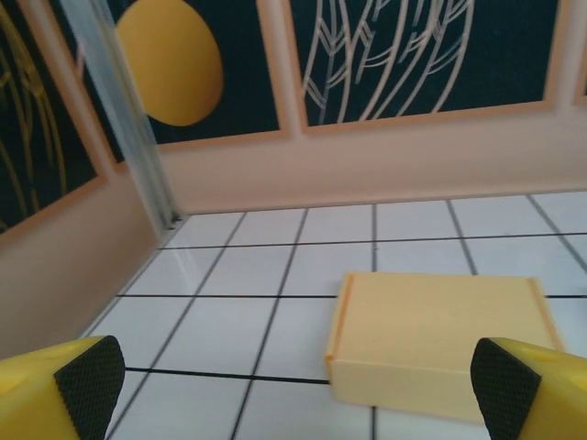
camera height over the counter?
25.2 centimetres
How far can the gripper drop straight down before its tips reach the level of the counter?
17.7 centimetres
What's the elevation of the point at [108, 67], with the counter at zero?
24.0 centimetres
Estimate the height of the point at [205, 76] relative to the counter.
20.3 centimetres
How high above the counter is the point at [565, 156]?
3.2 centimetres
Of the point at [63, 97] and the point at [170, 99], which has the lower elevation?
The point at [170, 99]
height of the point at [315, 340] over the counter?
0.0 centimetres
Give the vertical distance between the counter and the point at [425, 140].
7.3 centimetres
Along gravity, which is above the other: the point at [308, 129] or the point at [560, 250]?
The point at [308, 129]
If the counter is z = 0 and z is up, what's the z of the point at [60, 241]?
6.6 centimetres
